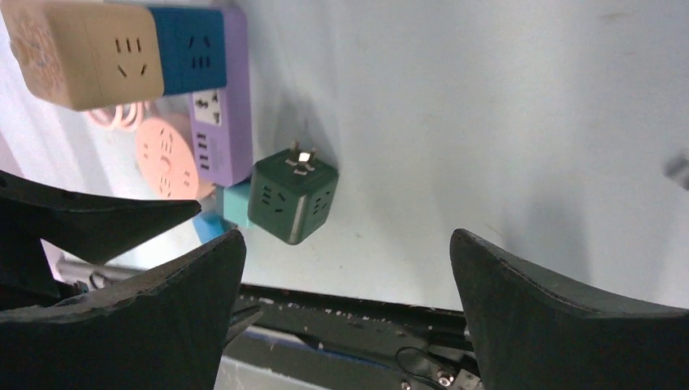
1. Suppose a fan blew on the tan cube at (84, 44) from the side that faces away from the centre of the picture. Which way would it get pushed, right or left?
right
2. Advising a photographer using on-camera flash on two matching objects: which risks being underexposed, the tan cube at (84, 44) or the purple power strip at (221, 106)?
the purple power strip
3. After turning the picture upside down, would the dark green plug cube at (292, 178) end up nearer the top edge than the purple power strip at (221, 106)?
yes
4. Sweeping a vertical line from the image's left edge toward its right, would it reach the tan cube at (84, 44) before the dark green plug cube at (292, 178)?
yes
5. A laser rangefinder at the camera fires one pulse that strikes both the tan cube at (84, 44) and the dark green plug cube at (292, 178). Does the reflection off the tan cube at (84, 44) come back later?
no
